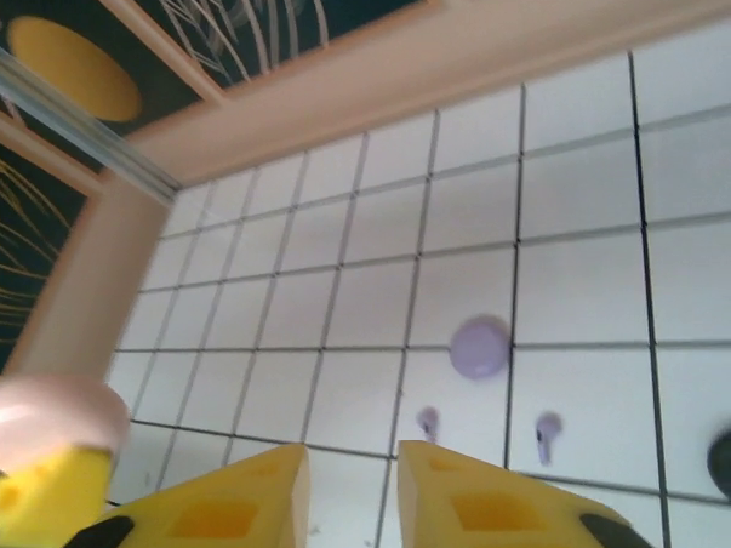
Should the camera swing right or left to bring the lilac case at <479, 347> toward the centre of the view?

right

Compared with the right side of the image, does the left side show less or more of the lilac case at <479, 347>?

less

